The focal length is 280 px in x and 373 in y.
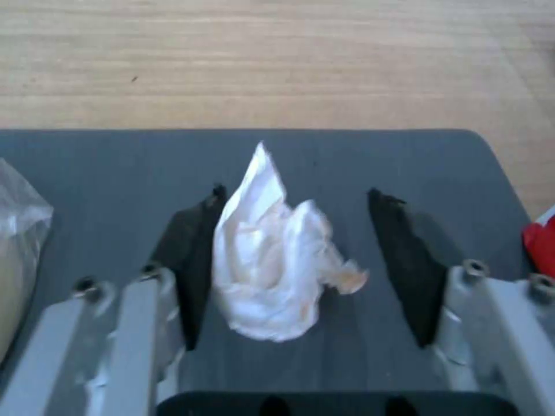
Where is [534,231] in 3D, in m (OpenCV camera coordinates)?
(0.147, 0.010, 0.159)

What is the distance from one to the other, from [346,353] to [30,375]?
0.356 ft

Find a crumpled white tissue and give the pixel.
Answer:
[271, 277]

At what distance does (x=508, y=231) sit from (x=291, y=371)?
15.9 centimetres

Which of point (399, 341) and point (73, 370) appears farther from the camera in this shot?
point (399, 341)

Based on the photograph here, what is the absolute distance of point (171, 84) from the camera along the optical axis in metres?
0.181

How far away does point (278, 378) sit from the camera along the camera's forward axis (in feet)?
0.378

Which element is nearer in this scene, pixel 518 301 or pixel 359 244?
pixel 518 301

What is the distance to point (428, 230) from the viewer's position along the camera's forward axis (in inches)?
3.73

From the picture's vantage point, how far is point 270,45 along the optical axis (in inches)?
8.43

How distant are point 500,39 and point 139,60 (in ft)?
1.171

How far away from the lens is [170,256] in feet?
0.279

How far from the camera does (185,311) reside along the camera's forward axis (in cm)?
8.4

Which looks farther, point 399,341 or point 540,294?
point 399,341

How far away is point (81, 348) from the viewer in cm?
6.5

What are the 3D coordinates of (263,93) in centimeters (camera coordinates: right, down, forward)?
(-1.0, -5.8, 19.1)

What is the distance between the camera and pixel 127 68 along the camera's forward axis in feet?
0.597

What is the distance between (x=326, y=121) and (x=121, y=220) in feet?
0.428
